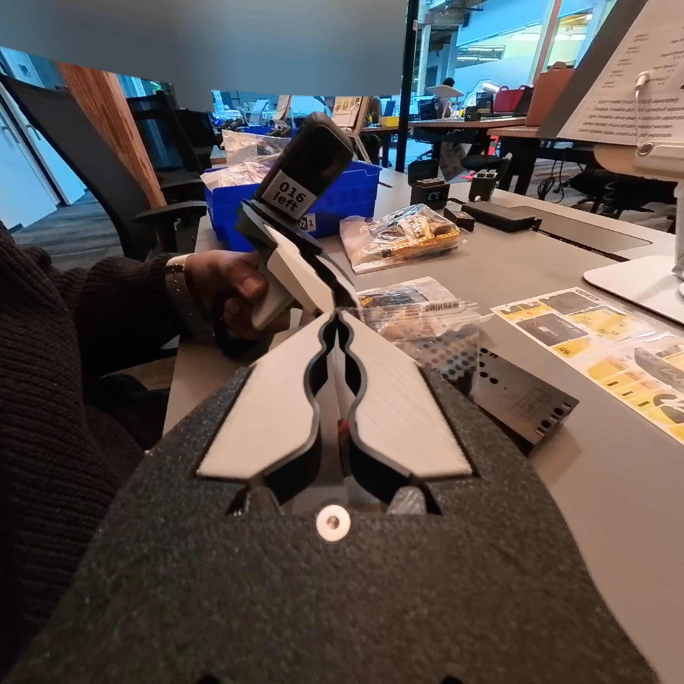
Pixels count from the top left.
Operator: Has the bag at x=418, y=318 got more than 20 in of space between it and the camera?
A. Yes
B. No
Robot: B.
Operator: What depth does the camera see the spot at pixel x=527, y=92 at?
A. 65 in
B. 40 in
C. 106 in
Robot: C.
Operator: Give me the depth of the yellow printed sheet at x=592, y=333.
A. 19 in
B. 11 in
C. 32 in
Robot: B.
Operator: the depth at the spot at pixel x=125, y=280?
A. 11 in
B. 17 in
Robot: A.
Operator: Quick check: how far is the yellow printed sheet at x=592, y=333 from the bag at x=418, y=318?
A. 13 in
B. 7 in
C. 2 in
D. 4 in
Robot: B.
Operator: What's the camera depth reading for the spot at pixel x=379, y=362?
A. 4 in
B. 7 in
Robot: A.
